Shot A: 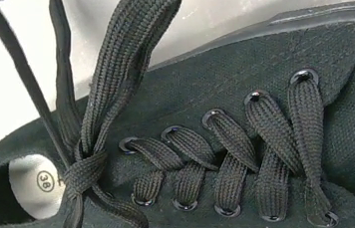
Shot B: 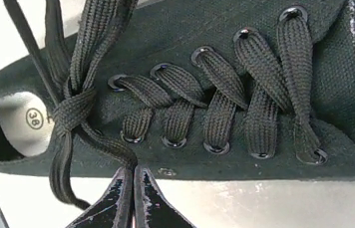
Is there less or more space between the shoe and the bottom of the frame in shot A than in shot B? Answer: less
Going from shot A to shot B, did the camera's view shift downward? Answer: yes
